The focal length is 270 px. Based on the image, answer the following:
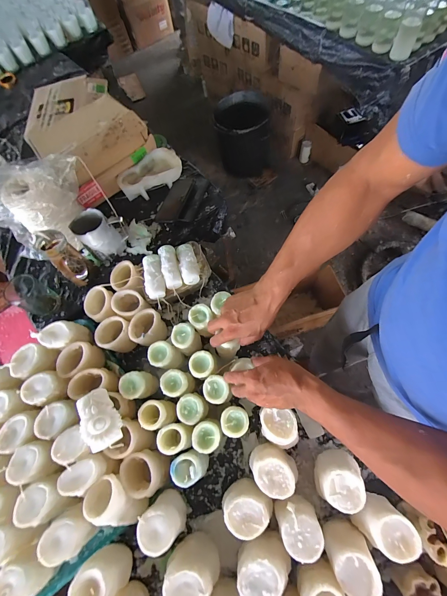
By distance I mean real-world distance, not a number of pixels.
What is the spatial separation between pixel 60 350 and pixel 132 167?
0.523m

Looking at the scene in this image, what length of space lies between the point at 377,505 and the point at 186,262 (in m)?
0.554

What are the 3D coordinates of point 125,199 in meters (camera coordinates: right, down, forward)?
(-0.287, -0.288, 0.778)

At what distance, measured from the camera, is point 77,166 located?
0.620 m

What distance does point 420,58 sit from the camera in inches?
37.87

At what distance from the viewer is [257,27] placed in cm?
129.7

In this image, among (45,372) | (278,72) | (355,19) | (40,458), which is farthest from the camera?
(278,72)

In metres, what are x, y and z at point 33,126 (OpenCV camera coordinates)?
(-0.592, -0.533, 0.829)

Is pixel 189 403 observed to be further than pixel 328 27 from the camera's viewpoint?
No

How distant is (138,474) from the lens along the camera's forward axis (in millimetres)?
514

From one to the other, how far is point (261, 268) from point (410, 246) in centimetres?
75.6

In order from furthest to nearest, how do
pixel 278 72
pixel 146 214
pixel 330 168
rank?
pixel 330 168 > pixel 278 72 > pixel 146 214

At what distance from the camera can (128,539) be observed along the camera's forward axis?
1.680 ft

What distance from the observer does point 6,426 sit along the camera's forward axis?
509 mm

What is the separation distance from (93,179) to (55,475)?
2.207 feet

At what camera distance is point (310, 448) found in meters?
0.529

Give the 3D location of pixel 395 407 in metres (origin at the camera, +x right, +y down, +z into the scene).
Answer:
(0.299, 0.191, 0.463)

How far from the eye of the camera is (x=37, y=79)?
1050mm

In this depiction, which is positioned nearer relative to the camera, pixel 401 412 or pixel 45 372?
pixel 401 412

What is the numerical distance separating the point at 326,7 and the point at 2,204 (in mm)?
1436

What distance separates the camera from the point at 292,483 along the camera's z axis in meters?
0.429

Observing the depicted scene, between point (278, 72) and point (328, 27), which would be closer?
point (328, 27)

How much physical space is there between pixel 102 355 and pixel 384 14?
4.722ft
